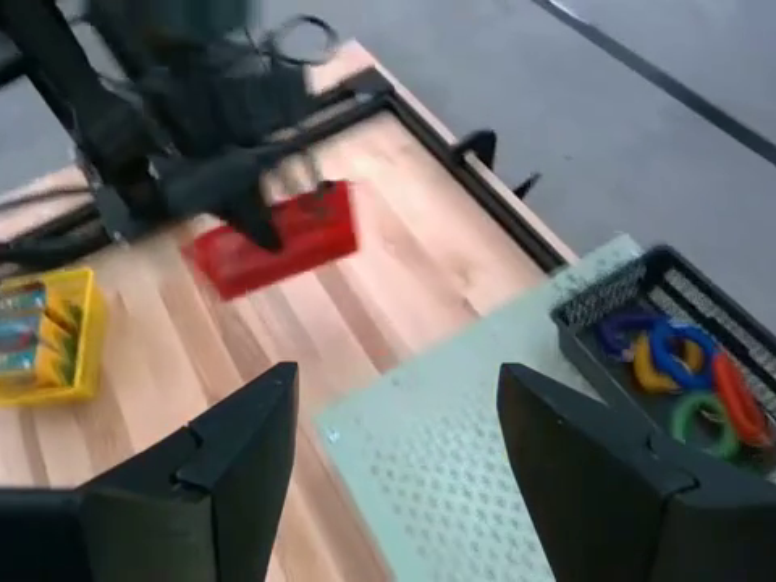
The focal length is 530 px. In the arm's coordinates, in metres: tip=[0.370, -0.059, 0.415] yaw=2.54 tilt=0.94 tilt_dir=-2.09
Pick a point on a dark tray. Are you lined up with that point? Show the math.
Dark tray: pixel (759, 359)
Spot straight below the gripper: (411, 556)
Error right in the picture ≈ 0.244 m
Error up in the picture ≈ 0.113 m
Picture right, in the arm's axes = (cos(yaw), sin(yaw)) = (cos(2.54), sin(2.54)) = (-0.824, 0.566)
Picture up, in the arm's axes = (-sin(yaw), cos(yaw)) = (-0.566, -0.824)
Move = error right × picture right + error up × picture up = 0.244 × (-0.824, 0.566) + 0.113 × (-0.566, -0.824) = (-0.265, 0.045) m
New position = tip + move = (0.370, -0.059) + (-0.265, 0.045) = (0.105, -0.014) m
Distance to move = √((-0.265)² + 0.045²) = 0.269 m
Lined up (within 0.02 m)? 0.269 ≥ 0.02, so no
